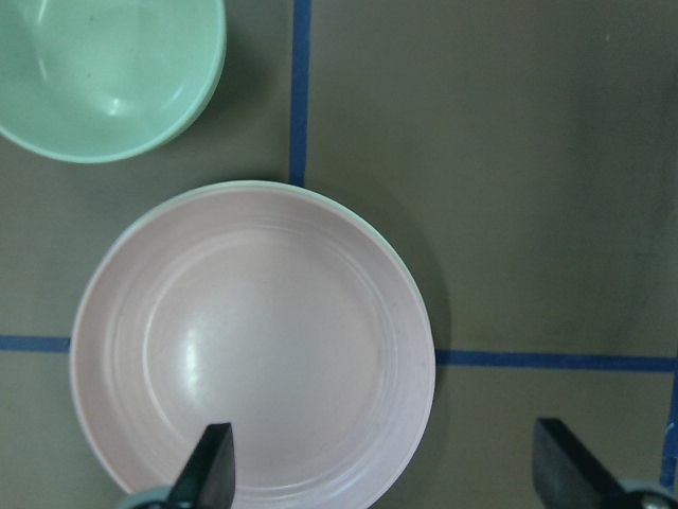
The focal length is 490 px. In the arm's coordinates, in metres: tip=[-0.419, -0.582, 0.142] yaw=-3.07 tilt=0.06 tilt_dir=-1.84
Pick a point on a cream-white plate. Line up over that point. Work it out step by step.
Cream-white plate: at (250, 306)
Going straight down, the gripper lands at: (360, 336)
Offset right in the picture ≈ -0.066 m
Offset up in the picture ≈ 0.020 m
Picture right, in the arm's axes = (cos(yaw), sin(yaw)) = (cos(-3.07), sin(-3.07)) = (-0.997, -0.072)
Picture up, in the arm's axes = (-sin(yaw), cos(yaw)) = (0.072, -0.997)
Move = offset right × picture right + offset up × picture up = -0.066 × (-0.997, -0.072) + 0.020 × (0.072, -0.997) = (0.067, -0.015) m
Target = tip + move = (-0.419, -0.582) + (0.067, -0.015) = (-0.352, -0.597) m
Distance to move = √(0.067² + (-0.015)²) = 0.069 m
Lined up already (within 0.02 m)? 0.069 ≥ 0.02, so no
